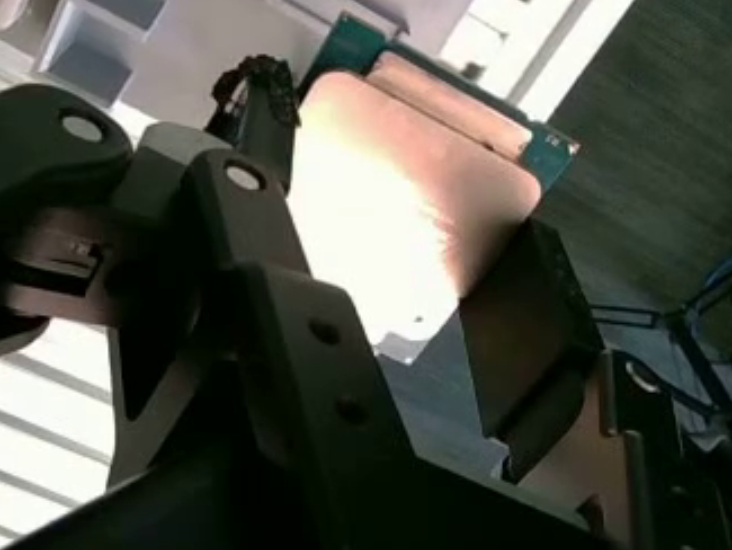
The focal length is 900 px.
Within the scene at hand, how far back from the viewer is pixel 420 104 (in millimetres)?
143

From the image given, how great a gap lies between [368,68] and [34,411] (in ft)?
1.255

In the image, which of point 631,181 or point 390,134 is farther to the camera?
point 631,181

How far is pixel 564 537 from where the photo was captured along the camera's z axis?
0.091m

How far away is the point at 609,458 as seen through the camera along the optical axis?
0.344 feet

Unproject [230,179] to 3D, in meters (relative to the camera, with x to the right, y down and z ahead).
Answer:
(-0.017, -0.012, 0.111)

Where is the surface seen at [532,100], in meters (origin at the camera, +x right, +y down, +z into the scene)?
(0.072, -0.075, 0.385)

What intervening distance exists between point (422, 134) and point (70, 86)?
230mm

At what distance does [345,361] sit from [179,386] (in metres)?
0.022

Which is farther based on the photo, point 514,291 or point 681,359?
point 681,359

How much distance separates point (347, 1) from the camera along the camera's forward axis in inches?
13.68

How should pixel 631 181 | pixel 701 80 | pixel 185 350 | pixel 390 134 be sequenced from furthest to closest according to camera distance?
pixel 631 181 → pixel 701 80 → pixel 390 134 → pixel 185 350

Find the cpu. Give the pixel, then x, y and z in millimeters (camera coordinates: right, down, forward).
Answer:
(406, 194), at (7, -13, 150)

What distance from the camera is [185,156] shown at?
0.394 feet

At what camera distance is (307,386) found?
0.081 meters

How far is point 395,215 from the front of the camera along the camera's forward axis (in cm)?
15.2

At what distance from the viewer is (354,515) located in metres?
0.071

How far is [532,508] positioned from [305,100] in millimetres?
75
